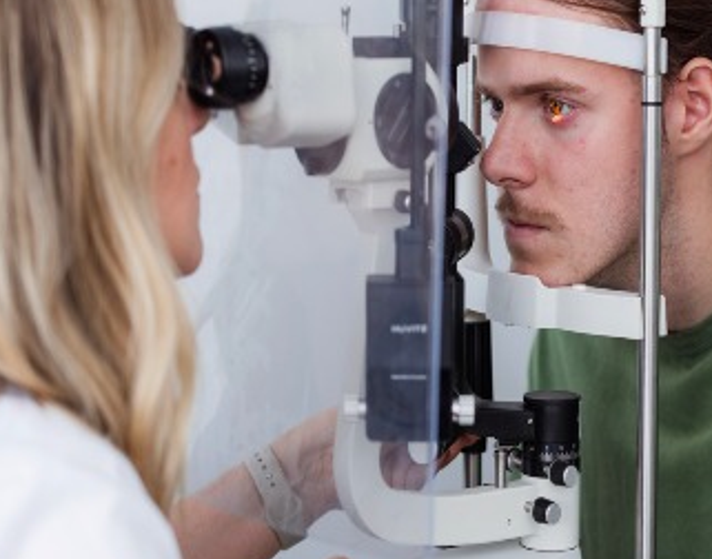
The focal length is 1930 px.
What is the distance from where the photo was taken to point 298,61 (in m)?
1.14

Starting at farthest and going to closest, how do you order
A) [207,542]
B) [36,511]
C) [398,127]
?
1. [207,542]
2. [398,127]
3. [36,511]

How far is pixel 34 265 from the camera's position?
95cm

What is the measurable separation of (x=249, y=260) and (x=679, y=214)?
16.7 inches

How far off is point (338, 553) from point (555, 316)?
223 millimetres

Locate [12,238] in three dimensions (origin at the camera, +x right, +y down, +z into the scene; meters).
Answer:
(-0.17, -0.02, 0.95)

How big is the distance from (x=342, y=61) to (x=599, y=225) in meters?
0.37

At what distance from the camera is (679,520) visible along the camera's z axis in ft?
5.03

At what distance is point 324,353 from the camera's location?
124 cm

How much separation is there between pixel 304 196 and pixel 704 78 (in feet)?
1.37

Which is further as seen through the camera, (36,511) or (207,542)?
(207,542)

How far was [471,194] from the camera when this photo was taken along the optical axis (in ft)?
4.91

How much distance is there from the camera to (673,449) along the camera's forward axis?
5.08 ft

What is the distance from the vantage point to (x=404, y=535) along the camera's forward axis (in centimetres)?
124

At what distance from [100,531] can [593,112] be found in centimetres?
63

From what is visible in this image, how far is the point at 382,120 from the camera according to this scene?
1.16 metres

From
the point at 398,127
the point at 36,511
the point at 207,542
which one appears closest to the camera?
the point at 36,511

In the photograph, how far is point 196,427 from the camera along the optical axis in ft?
4.10

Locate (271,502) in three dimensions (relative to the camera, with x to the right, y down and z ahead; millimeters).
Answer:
(-58, 154, 1338)

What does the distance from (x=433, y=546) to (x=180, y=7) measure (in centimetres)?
38

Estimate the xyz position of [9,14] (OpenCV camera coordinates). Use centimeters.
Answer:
(-17, -13, 96)

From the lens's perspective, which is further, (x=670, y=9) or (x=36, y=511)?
(x=670, y=9)

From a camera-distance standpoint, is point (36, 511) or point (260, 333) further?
point (260, 333)
